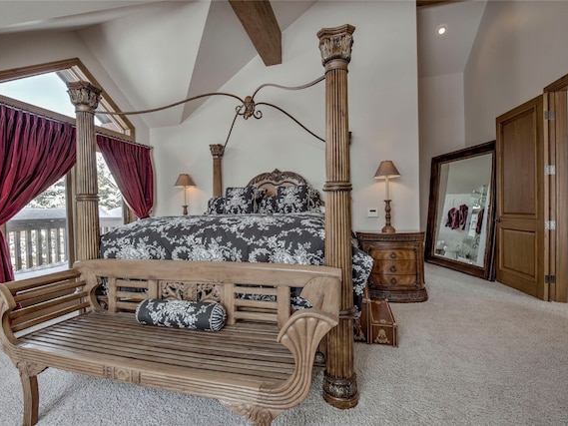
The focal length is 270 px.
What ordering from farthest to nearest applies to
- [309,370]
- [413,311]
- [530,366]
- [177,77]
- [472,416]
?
[177,77], [413,311], [530,366], [472,416], [309,370]

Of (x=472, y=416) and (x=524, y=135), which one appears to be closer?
(x=472, y=416)

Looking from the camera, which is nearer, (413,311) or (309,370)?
(309,370)

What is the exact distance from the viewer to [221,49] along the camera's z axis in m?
3.56

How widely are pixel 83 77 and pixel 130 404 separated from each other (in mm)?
3794

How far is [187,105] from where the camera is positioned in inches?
159

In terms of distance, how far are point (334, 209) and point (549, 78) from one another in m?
3.36

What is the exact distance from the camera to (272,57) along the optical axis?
12.5ft

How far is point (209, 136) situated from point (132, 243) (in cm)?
282

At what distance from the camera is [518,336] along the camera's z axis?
2.19 meters

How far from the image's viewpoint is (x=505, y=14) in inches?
146

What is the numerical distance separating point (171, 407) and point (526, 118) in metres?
4.27

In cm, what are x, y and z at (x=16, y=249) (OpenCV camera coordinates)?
(-286, 39, 279)

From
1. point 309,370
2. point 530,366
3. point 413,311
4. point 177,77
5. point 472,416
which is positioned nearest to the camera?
point 309,370

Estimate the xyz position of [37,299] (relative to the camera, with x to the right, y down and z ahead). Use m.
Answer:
(-1.46, 0.51, 1.55)

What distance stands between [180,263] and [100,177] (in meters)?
2.88

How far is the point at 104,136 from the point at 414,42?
4185mm

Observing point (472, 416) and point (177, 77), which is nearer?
point (472, 416)

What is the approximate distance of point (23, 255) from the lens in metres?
2.86

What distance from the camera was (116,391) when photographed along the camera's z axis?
1.57 meters

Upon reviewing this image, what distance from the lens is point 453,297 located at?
3.08 metres

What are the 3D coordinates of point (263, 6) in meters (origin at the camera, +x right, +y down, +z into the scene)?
(-0.23, -2.21, 2.91)

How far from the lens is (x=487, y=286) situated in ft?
11.3
